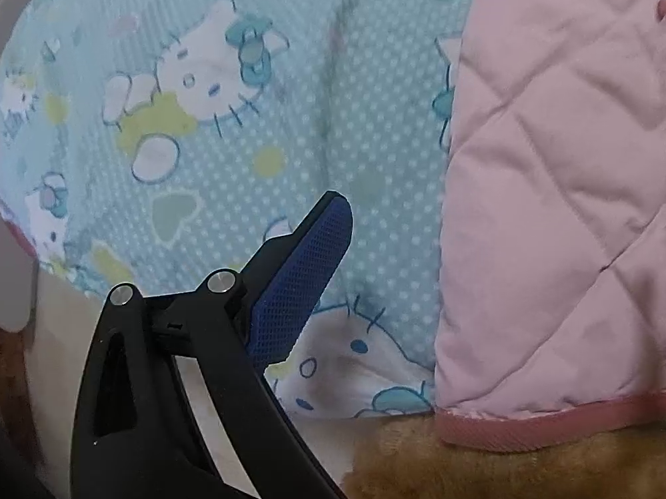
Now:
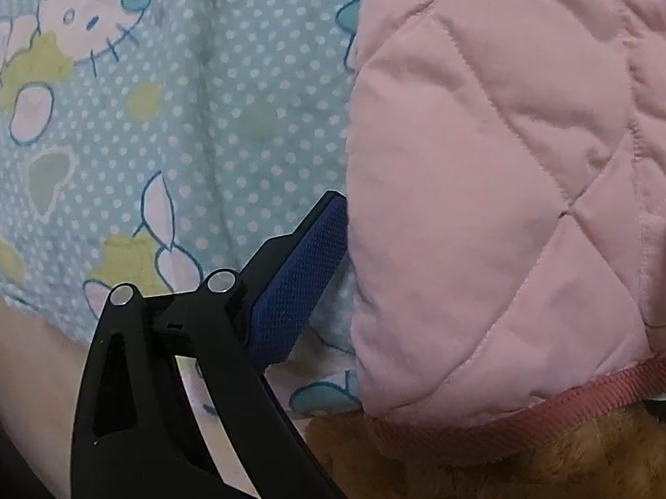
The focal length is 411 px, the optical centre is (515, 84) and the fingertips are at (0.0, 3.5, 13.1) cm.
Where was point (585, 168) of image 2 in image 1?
[625, 233]
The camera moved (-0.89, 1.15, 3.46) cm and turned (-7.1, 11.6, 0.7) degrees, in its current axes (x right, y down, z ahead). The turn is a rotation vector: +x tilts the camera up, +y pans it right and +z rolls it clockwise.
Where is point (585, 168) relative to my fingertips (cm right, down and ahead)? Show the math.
In image 1: (625, 233)
Lens distortion: too large to triangulate
Depth ≈ 11.3 cm
Right of the camera = (x − centre x) × depth ÷ focal length = (585 − 515) × 11.3 ÷ 411 = 1.9 cm
Down from the camera = (y − centre y) × depth ÷ focal length = (168 − 84) × 11.3 ÷ 411 = 2.3 cm
From the fingertips = (right, down, depth) − fingertips = (1.9, 2.3, 11.3) − (0.0, 3.5, 13.1) = (1.9, -1.2, -1.8) cm
Between the fingers? maybe
